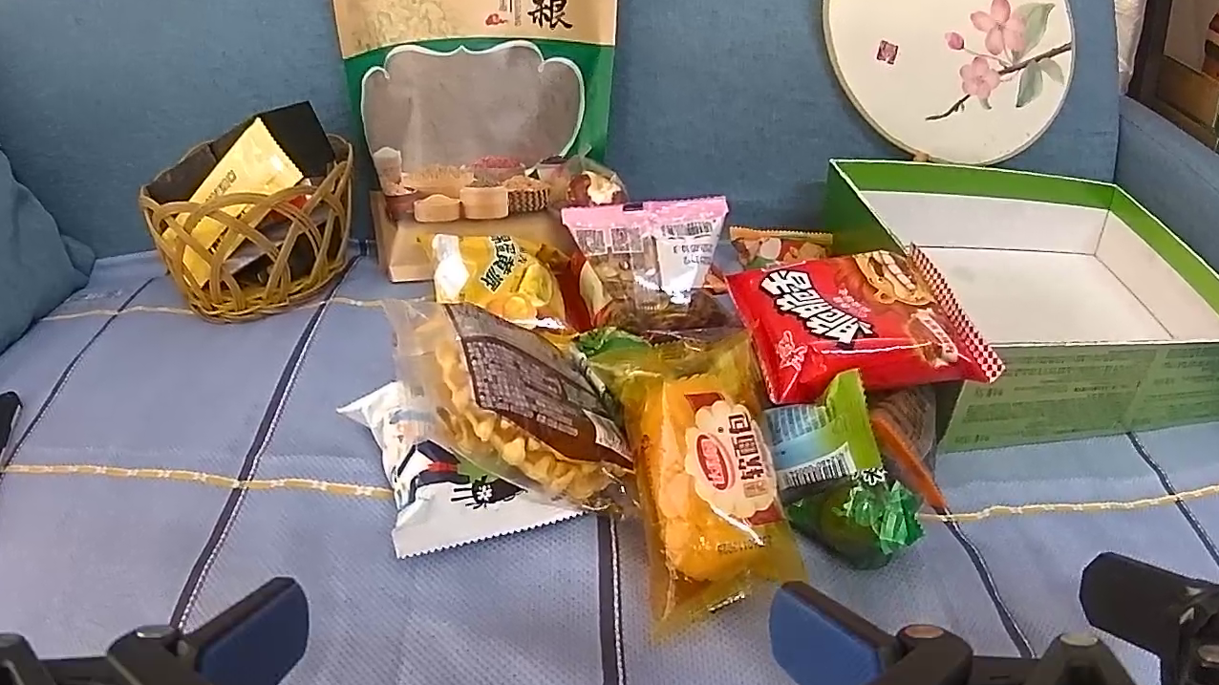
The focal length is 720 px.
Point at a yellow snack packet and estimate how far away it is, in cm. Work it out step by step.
Position in the image: (506, 275)
Edge pixels: (433, 262), (563, 292)
Span in the image = √((563 - 433)² + (292 - 262)²) = 133 px
Actual span ≈ 6.9 cm
Distance from the camera = focal length · actual span / span in the image = 720 · 6.9 / 133 = 37.4 cm
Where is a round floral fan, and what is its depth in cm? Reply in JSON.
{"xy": [947, 21], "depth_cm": 37.3}
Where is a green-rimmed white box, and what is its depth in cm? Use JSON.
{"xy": [1111, 323], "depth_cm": 38.9}
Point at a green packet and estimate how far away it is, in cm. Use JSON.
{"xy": [841, 496], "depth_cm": 26.1}
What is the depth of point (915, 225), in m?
0.45
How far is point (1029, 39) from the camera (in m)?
0.36
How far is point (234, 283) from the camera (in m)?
0.39
